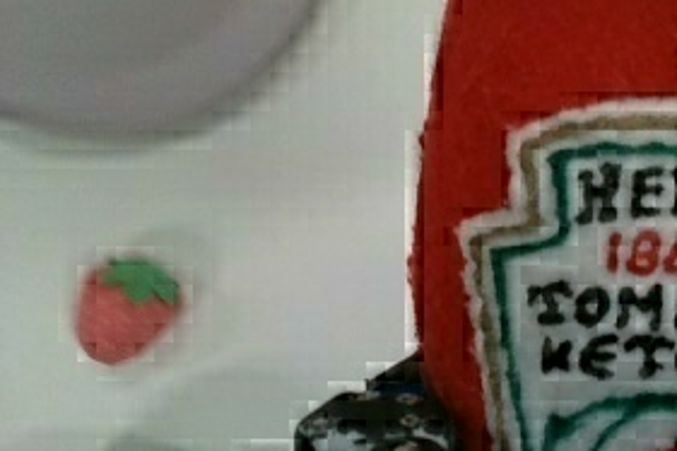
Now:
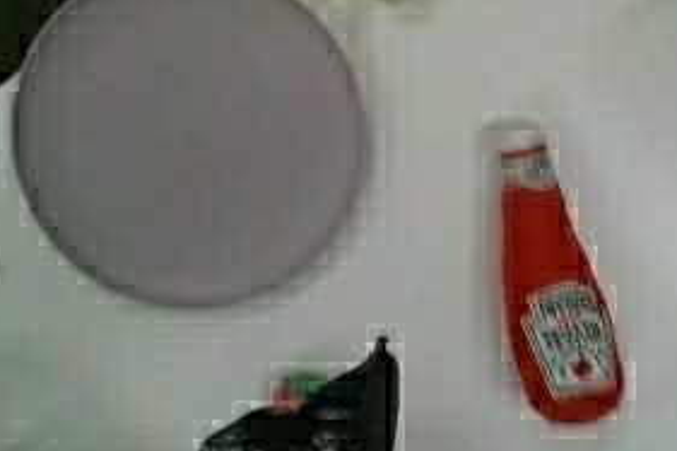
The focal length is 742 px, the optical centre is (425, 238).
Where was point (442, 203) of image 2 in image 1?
hidden
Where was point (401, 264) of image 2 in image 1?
hidden
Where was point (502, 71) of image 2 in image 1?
hidden
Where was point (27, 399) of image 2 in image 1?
out of view
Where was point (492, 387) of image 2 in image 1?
out of view
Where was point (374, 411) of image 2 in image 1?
on the gripper
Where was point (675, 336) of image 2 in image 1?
out of view
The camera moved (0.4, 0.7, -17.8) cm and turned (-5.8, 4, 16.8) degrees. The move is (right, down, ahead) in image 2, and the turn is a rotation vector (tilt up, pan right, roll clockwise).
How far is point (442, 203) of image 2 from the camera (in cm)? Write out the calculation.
In image 1: hidden, so can't triangulate
Depth ≈ 51.1 cm
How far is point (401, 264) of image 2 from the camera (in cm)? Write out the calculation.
In image 1: hidden, so can't triangulate
Depth ≈ 51.0 cm
